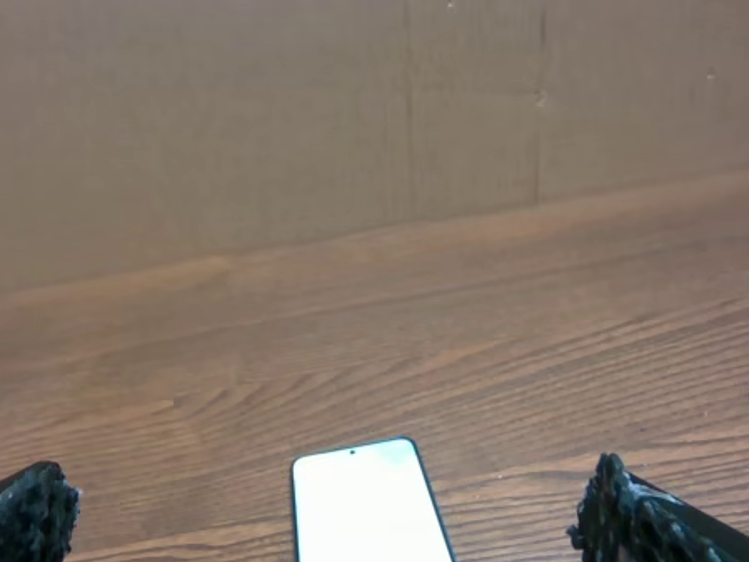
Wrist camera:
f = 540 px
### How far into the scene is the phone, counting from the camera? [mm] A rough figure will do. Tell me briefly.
The camera is 271 mm from the phone.

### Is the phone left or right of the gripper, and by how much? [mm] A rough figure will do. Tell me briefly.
For the phone: 19 mm to the right.

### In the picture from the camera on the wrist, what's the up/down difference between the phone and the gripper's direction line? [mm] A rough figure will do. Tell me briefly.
Roughly 155 mm down.

